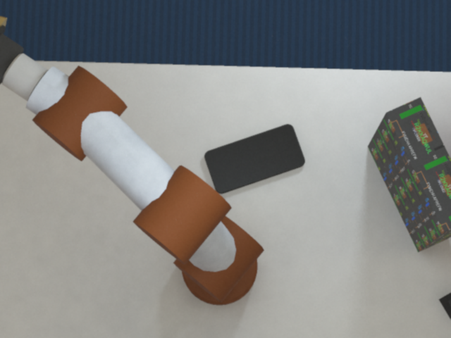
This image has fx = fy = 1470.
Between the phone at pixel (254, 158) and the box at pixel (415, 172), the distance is 0.38 m.
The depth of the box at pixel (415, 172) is 2.16 m.
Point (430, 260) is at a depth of 2.44 m.
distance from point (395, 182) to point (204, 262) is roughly 0.38 m
